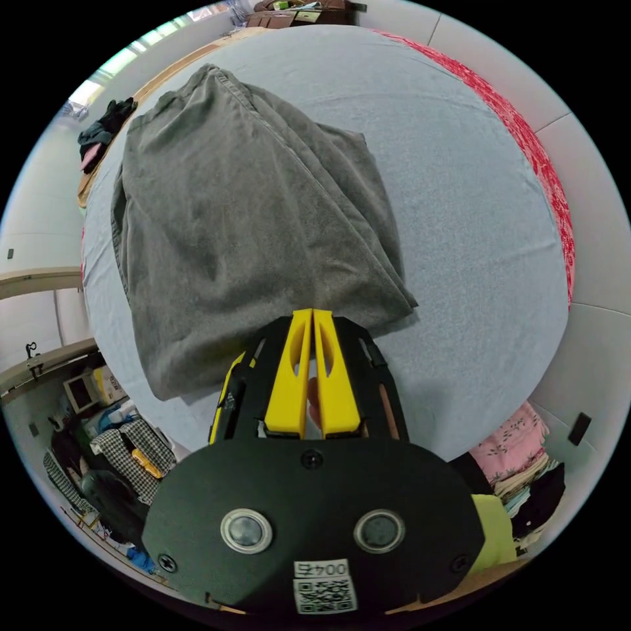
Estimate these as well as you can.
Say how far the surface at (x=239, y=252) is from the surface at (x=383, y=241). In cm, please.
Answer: It comes to 20.5 cm.
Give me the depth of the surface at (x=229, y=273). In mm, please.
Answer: Roughly 253 mm.
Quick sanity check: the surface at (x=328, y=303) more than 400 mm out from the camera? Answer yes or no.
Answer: No
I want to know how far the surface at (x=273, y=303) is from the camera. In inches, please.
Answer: Somewhere near 10.1 in.
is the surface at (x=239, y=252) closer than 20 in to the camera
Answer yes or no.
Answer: Yes
